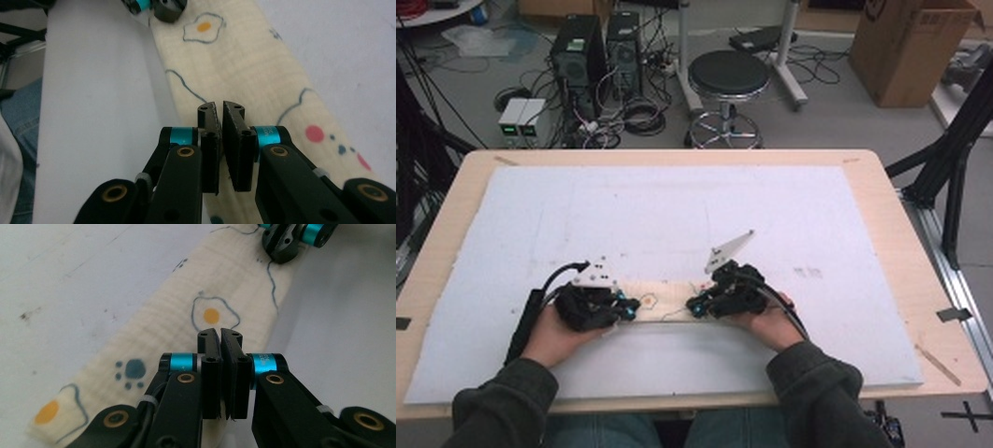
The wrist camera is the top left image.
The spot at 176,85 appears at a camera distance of 5in.
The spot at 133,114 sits 6in from the camera.
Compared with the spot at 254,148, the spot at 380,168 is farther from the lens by 1in.
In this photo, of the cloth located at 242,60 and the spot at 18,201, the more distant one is the spot at 18,201.
